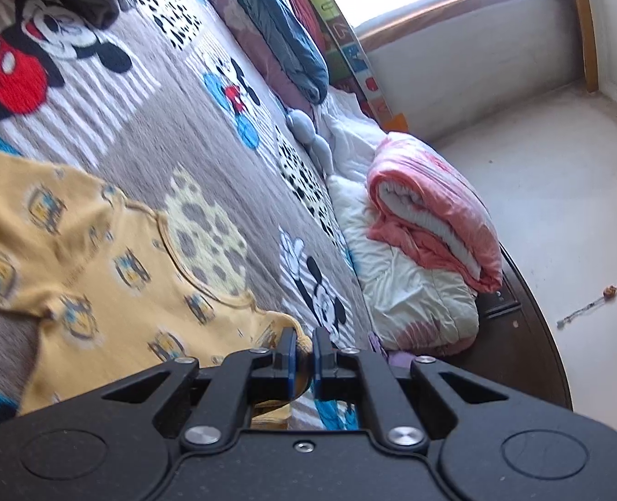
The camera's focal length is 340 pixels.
Question: What's the depth of the spot at (500, 124) in this frame?
Answer: 1.792 m

Question: quick check: the pink quilt at (436, 217) or the blanket at (193, 112) closer to cam?
Answer: the blanket

Question: Compute the depth of the yellow shirt at (87, 254) in camera coordinates.
Answer: 0.201 m

Question: Please report the distance between the lens and the spot at (559, 90).
Answer: 1.667 m

Question: Which object has the greater depth, the spot at (397, 90) or the spot at (272, 264)?
Answer: the spot at (397, 90)

Question: I'm trying to tell which is farther from the camera, the spot at (511, 71) or the spot at (132, 195).
Answer: the spot at (511, 71)

Question: Straight-line distance, the blanket at (193, 112) to the pink quilt at (436, 217)?
Answer: 0.802 m

Question: What is the direct line distance between the spot at (264, 217) and the yellow shirt at (87, 254)?
Answer: 0.345 m

